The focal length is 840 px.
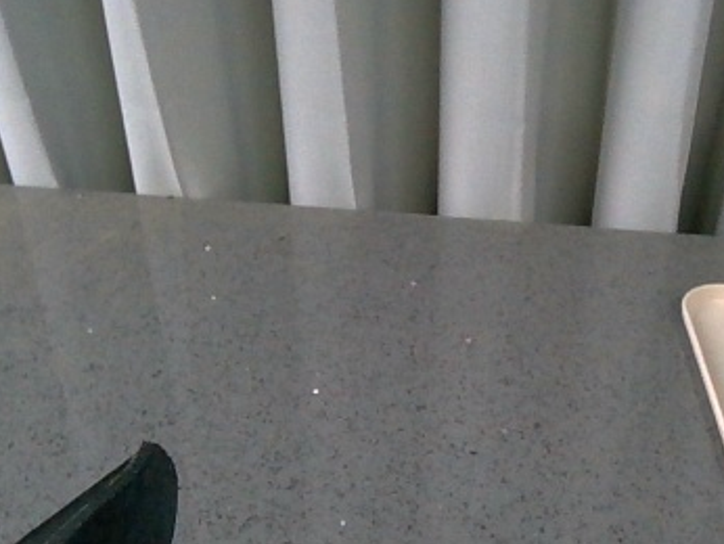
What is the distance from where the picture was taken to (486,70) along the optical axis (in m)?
0.631

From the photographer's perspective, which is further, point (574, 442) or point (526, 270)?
point (526, 270)

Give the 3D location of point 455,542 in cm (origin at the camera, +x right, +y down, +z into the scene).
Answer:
(4.4, 12.9, 39.0)

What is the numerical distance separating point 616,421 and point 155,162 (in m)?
0.446

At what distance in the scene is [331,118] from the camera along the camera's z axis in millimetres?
674

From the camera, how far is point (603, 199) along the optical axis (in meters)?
0.689

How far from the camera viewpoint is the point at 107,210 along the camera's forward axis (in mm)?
728

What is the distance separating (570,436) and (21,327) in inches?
14.35

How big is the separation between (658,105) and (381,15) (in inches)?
8.75

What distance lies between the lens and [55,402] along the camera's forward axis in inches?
19.56

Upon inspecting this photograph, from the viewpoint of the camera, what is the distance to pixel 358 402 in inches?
19.21

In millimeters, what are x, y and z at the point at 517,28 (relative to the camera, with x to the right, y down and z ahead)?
(114, -178, 608)

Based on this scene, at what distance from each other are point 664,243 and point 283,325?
313mm

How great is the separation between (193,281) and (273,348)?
0.112 metres

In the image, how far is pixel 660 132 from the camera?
2.084ft

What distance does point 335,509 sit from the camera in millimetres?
413

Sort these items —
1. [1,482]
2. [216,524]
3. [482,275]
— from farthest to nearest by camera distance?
[482,275] → [1,482] → [216,524]

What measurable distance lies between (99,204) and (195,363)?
272mm

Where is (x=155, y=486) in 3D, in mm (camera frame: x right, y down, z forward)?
(-23, 24, 95)

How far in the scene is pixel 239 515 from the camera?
0.412m

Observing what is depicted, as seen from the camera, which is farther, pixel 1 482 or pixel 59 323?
pixel 59 323

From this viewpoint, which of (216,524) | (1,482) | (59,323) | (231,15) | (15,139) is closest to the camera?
(216,524)

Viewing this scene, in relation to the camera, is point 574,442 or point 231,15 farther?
point 231,15
